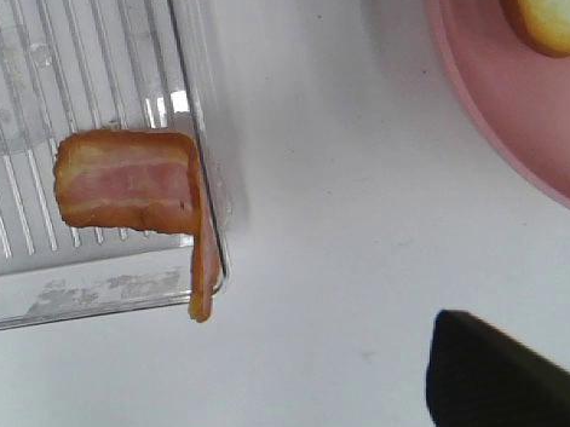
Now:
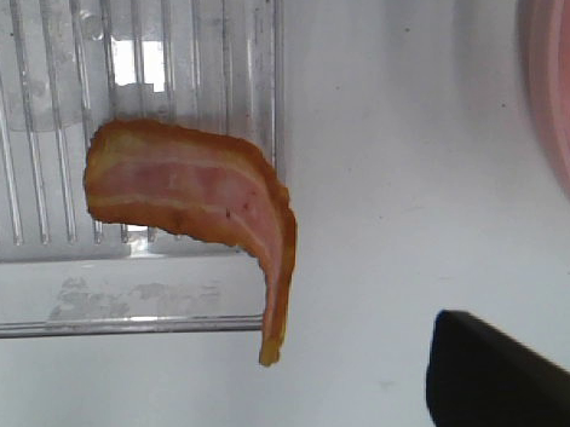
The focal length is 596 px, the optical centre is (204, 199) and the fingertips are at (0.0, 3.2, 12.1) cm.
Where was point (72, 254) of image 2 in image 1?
[55, 261]
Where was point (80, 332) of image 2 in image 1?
[53, 319]
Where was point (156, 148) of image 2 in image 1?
[112, 154]
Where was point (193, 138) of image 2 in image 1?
[140, 140]
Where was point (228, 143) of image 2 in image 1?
[168, 139]
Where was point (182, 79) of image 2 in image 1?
[125, 90]
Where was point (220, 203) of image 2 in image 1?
[174, 196]
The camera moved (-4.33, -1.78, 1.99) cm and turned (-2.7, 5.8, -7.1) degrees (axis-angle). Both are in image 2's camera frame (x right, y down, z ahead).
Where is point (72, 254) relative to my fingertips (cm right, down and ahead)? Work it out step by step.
In image 1: (55, 261)
Lens distortion: small
With the camera's turn undone = (55, 261) rotated by (2.7, -5.8, 7.1) degrees = (-15, 211)
Shift in x = -15 - 72 = -87 px
Pixels from centre = -15 - 204 = -219 px
Depth = (focal length * move right - pixels from centre * move ahead) / shift = (596 * (-4.33) - (-219) * 1.99) / (-87) = (-2580.68 - (-435.81)) / (-87) = -2144.87 / (-87) = 24.7 cm
Right of the camera = (x - centre x) * depth / focal length = (72 - 204) * 24.7 / 596 = -5.5 cm
Down from the camera = (y - centre y) * depth / focal length = (254 - 199) * 24.7 / 596 = 2.3 cm
From the fingertips = (right, down, depth) - fingertips = (-5.5, 2.3, 24.7) - (0.0, 3.2, 12.1) = (-5.5, -0.9, 12.6) cm
Between the fingers? no
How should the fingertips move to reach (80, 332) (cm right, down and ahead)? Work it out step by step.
In image 1: (53, 319)
Lens distortion: small
With the camera's turn undone = (53, 319) rotated by (2.7, -5.8, 7.1) degrees = (-24, 270)
Shift in x = -24 - 80 = -104 px
Pixels from centre = -24 - 204 = -228 px
Depth = (focal length * move right - pixels from centre * move ahead) / shift = (596 * (-4.33) - (-228) * 1.99) / (-104) = (-2580.68 - (-453.72)) / (-104) = -2126.96 / (-104) = 20.5 cm
Right of the camera = (x - centre x) * depth / focal length = (80 - 204) * 20.5 / 596 = -4.3 cm
Down from the camera = (y - centre y) * depth / focal length = (332 - 199) * 20.5 / 596 = 4.6 cm
From the fingertips = (right, down, depth) - fingertips = (-4.3, 4.6, 20.5) - (0.0, 3.2, 12.1) = (-4.3, 1.4, 8.4) cm
Between the fingers? no
